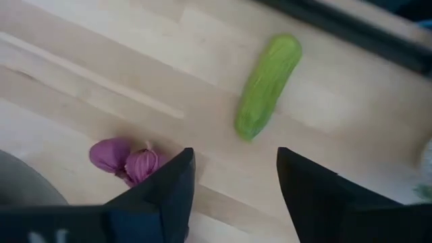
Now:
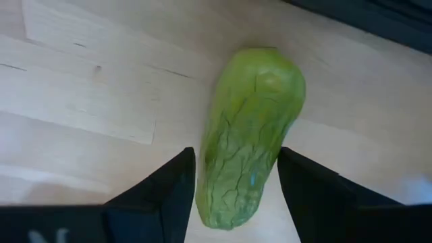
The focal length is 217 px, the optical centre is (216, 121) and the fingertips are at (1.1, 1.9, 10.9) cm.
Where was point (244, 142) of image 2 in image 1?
[268, 72]
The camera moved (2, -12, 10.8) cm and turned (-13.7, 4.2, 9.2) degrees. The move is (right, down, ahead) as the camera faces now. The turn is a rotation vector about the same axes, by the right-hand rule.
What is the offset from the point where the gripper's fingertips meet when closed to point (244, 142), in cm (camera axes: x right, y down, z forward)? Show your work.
Match in image 1: (268, 72)
Lens distortion: small
Corrected for the turn = (268, 72) rotated by (13.7, -4.2, -9.2) degrees = (242, 7)
Shift in y = 7 - 142 = -135 px
Pixels from centre = 7 - 121 = -114 px
Depth = (focal length · move down - pixels from centre · move ahead) / shift = (217 · (-12) - (-114) · 10.8) / (-135) = (-2604 - (-1231.2)) / (-135) = -1372.8 / (-135) = 10.2 cm
Right of the camera = (x - centre x) · depth / focal length = (244 - 216) · 10.2 / 217 = 1.3 cm
Down from the camera = (y - centre y) · depth / focal length = (142 - 121) · 10.2 / 217 = 1.0 cm
Offset = (right, down, depth) - fingertips = (1.3, 1.0, 10.2) - (1.1, 1.9, 10.9) = (0.2, -0.9, -0.7) cm
Would the fingertips close on that exact spot? maybe
